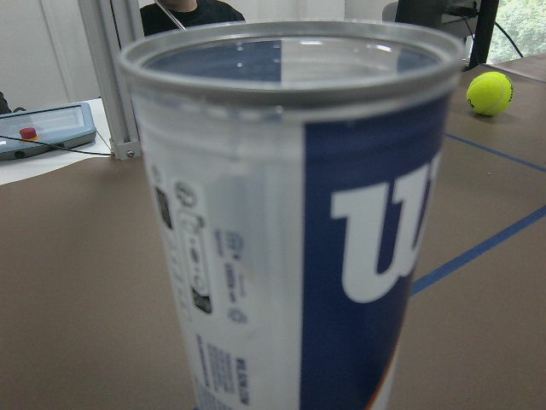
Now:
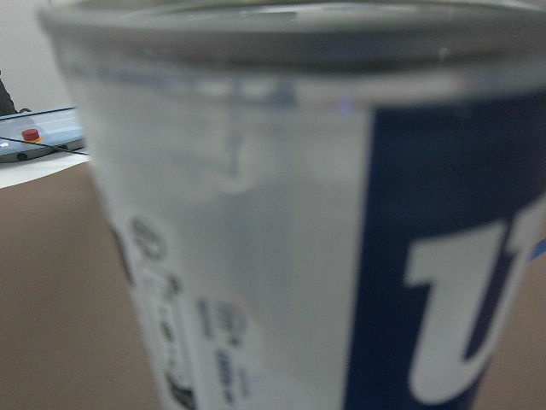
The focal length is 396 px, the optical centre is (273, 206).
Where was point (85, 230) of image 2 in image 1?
[92, 220]
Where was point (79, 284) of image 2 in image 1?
[91, 266]
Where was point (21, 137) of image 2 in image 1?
[19, 136]
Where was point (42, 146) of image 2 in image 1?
[39, 144]
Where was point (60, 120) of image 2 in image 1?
[55, 118]
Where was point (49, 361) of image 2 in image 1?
[68, 332]
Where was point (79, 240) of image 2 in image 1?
[87, 229]
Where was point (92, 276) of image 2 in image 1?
[102, 260]
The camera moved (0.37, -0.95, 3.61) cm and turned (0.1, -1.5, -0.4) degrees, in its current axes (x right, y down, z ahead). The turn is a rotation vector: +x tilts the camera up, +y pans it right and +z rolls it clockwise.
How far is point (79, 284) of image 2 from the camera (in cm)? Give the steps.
In image 1: (91, 266)
Lens distortion: small
With the camera's turn undone = (91, 266) rotated by (-0.1, 1.5, 0.4) degrees = (103, 265)
Parallax in x = 103 - 79 = 24 px
Pixels from centre = 103 - 273 = -170 px
Depth = (focal length × move right - pixels from centre × move ahead) / parallax = (396 × 0.37 - (-170) × 3.61) / 24 = (146.52 - (-613.7)) / 24 = 760.22 / 24 = 31.7 cm
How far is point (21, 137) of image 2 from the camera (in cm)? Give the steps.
In image 1: (19, 136)
Lens distortion: small
With the camera's turn undone = (19, 136) rotated by (-0.1, 1.5, 0.4) degrees = (34, 136)
Parallax in x = 34 - 21 = 13 px
Pixels from centre = 34 - 273 = -239 px
Depth = (focal length × move right - pixels from centre × move ahead) / parallax = (396 × 0.37 - (-239) × 3.61) / 13 = (146.52 - (-862.79)) / 13 = 1009.31 / 13 = 77.6 cm
